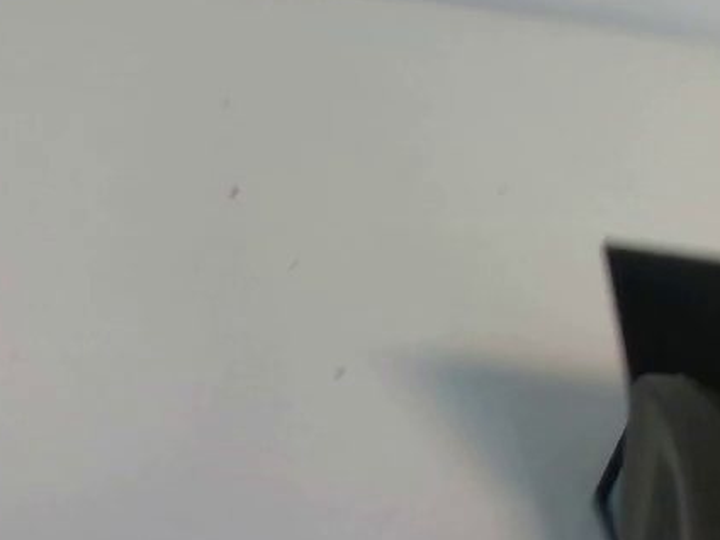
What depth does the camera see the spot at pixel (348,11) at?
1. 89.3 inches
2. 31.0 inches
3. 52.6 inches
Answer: 2
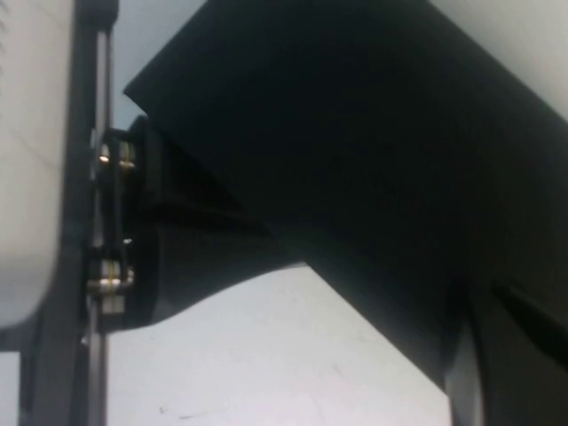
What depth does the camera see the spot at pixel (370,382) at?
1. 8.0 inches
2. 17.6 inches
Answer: 1
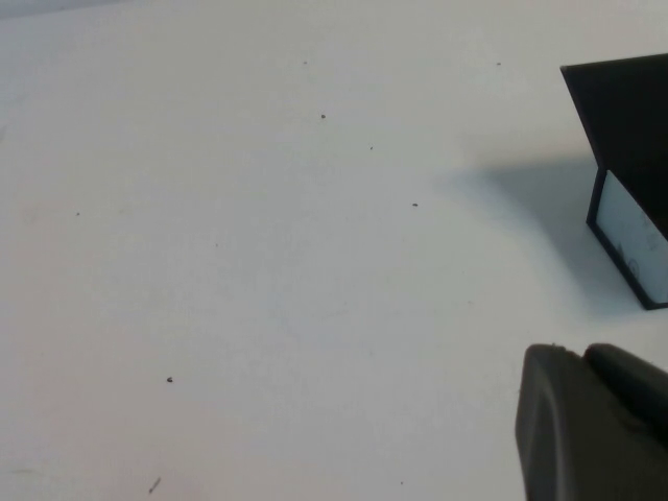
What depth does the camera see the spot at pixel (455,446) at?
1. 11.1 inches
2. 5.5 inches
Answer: 1
